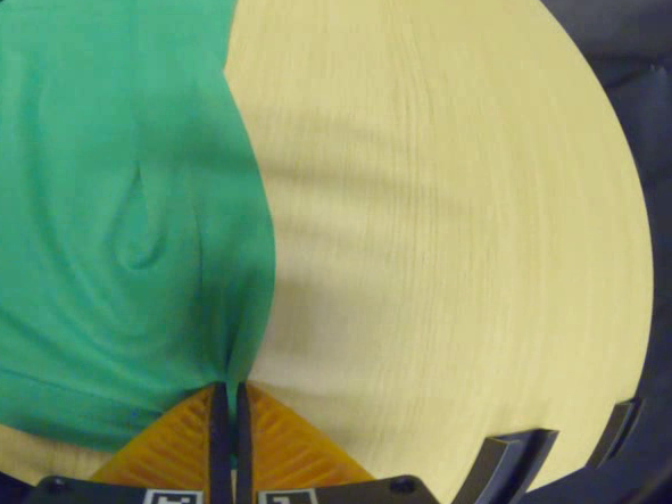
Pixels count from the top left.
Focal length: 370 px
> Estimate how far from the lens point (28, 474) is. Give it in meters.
0.092 m
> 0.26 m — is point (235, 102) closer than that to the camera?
yes
